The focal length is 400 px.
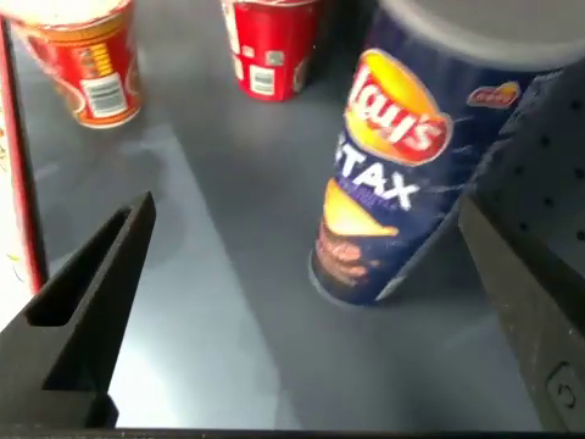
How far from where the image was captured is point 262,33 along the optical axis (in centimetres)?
32.1

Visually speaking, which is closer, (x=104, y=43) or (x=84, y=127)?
(x=104, y=43)

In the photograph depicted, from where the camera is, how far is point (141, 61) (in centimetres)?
40.5

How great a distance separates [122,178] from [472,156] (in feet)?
0.912

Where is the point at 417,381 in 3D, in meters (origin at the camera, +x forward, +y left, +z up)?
(0.261, -0.081, -0.105)

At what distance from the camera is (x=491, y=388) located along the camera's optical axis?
0.262m

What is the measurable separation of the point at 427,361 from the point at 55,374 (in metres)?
0.250

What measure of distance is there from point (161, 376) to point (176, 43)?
0.337 metres

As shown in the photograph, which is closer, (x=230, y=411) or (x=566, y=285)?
(x=566, y=285)

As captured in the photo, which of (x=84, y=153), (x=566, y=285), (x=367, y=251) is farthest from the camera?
(x=84, y=153)

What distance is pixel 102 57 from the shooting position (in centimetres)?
29.7

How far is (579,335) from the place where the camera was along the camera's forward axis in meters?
0.075

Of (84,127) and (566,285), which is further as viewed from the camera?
(84,127)

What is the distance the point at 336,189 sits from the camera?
207 millimetres

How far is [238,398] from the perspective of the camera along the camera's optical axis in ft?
0.815

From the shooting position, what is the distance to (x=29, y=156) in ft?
1.097

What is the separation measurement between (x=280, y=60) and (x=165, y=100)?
0.394 feet

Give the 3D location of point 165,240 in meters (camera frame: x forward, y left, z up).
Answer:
(0.305, 0.098, -0.017)

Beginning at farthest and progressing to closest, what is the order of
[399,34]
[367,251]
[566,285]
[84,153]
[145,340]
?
[84,153] → [145,340] → [367,251] → [399,34] → [566,285]

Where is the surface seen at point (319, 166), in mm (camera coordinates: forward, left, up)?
(350, -24, 46)

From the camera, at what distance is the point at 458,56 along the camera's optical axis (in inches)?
4.68

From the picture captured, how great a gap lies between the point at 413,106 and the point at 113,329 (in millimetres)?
116

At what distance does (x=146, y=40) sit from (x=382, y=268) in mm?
356
